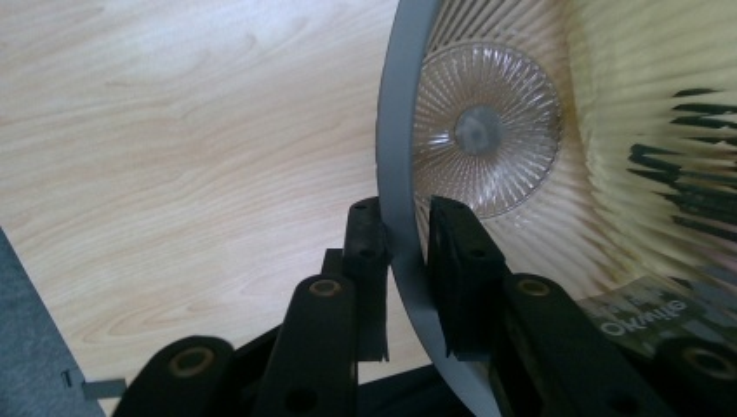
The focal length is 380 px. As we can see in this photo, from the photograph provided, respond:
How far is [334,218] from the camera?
14.57 inches

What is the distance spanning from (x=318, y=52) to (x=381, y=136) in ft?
0.900

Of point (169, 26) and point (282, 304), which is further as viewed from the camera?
point (282, 304)

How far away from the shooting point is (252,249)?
1.230ft

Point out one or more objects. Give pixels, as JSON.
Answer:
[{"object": "label", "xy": [649, 317]}]

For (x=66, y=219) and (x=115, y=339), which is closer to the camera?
(x=66, y=219)

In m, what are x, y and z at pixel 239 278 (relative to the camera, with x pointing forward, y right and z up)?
(0.381, -0.131, -0.071)

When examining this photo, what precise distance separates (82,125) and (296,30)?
0.217 metres

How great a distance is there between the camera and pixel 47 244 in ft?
1.214

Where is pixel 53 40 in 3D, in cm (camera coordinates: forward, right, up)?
(33.0, -27.8, 14.9)

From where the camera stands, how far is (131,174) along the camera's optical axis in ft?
1.170

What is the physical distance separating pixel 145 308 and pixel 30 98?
8.75 inches

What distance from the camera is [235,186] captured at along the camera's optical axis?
36.1 cm

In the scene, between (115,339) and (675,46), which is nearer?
(675,46)

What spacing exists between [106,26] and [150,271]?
0.753ft

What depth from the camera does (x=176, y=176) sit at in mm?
358

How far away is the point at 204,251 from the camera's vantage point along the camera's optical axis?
0.374 m

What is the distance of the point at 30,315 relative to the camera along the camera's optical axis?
1.100 meters
